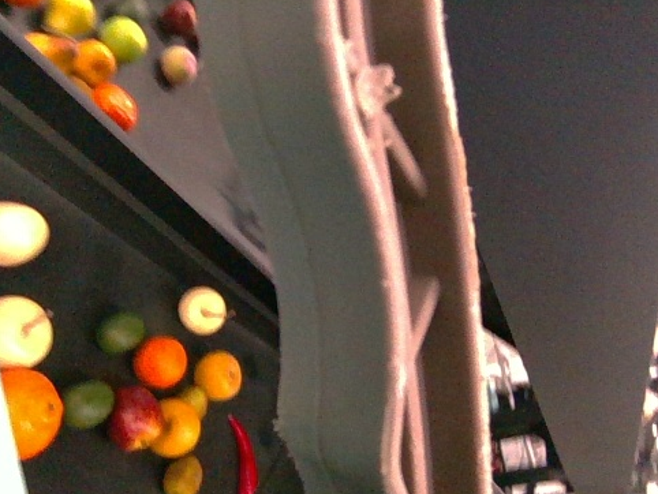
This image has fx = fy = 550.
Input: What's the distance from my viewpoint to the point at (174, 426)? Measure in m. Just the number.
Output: 0.753
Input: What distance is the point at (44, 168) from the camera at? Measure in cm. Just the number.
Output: 71.8
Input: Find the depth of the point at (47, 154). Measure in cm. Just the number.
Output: 70.4
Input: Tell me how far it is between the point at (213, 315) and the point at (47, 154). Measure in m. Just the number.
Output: 0.375
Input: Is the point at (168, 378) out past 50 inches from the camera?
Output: No.
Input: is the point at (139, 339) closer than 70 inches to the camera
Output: Yes.
